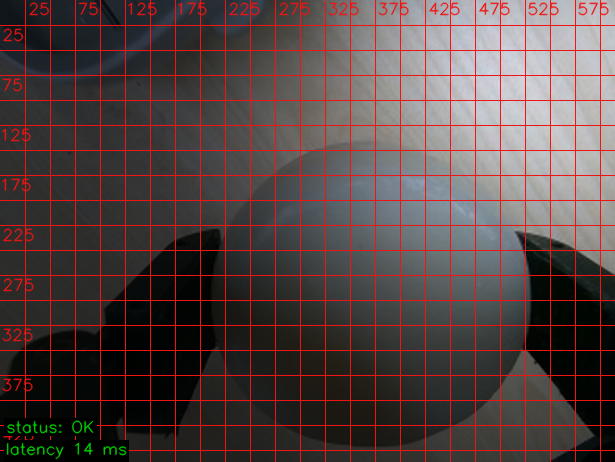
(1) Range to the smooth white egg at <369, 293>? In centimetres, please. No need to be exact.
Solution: 7
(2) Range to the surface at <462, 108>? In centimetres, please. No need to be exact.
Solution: 18
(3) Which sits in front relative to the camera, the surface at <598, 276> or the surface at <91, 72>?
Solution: surface at <598, 276>
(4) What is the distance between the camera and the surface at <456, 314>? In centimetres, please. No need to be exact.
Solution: 7
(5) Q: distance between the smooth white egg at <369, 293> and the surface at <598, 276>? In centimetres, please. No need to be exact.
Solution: 4
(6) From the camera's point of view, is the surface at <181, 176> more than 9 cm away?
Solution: Yes
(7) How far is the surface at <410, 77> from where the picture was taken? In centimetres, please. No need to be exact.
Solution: 17
